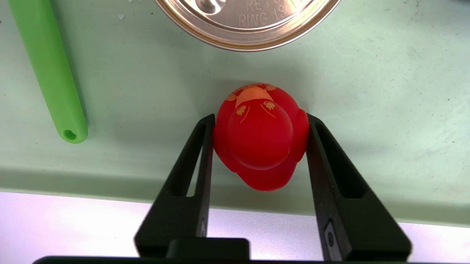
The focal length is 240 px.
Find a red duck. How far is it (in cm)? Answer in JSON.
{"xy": [260, 140], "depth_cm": 9.5}
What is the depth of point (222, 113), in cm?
11.0
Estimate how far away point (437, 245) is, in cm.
16.4
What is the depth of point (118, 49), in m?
0.11
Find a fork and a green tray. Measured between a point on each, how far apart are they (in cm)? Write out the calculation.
Fork: at (51, 77), depth ≈ 10.2 cm
Green tray: at (367, 110), depth ≈ 12.0 cm
Offset across the image ≈ 14.6 cm
Depth offset = 12.0 - 10.2 = 1.8 cm
Straight-line distance = √(offset across the image² + depth offset²) = √(14.6² + 1.8²) = 14.7 cm
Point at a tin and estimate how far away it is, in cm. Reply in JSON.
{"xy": [246, 22], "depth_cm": 7.1}
